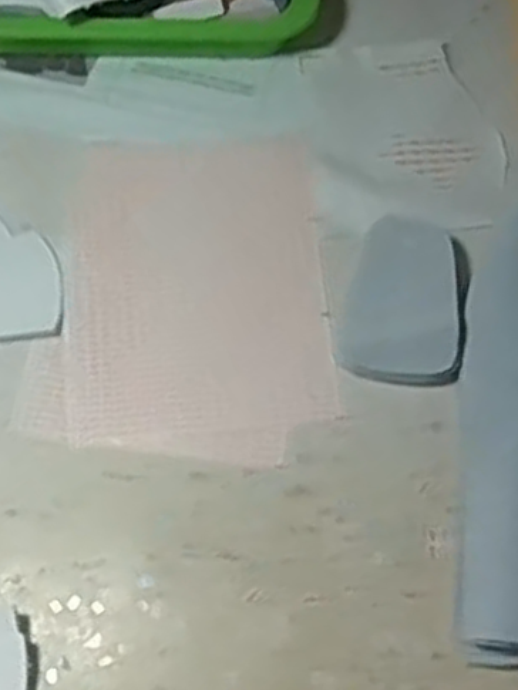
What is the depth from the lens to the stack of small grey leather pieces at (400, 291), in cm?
60.7
